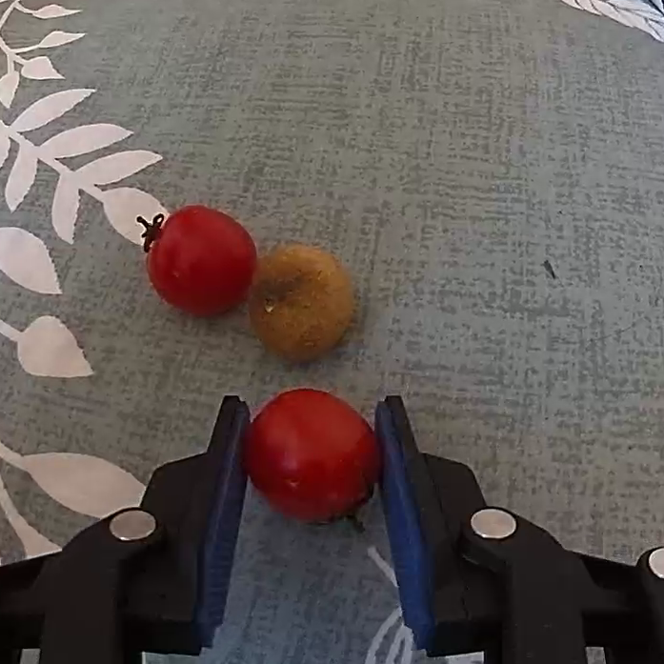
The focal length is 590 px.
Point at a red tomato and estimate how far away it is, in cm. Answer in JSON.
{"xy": [311, 455], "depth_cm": 10.6}
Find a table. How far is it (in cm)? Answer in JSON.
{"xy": [505, 179], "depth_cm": 17.2}
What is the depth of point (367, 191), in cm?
17.6
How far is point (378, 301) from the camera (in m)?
0.154
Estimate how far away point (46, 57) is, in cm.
24.3
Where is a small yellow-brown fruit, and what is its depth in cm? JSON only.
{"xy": [302, 303], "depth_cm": 13.4}
